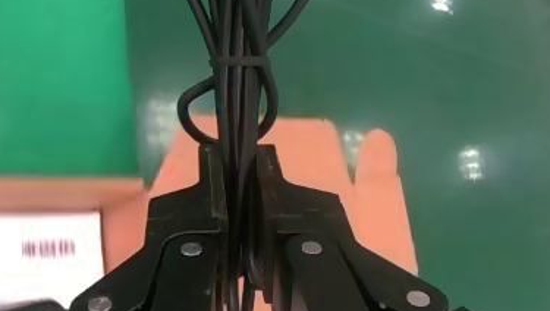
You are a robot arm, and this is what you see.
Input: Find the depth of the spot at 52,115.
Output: 40.7 centimeters.
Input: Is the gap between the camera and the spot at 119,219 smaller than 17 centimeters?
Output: No.
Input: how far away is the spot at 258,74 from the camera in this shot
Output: 14.2 centimeters.
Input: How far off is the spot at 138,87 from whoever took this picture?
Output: 46.8 centimeters.
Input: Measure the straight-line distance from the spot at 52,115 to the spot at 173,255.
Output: 32.5 centimeters.
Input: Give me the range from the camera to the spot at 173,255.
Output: 11.2 centimeters.
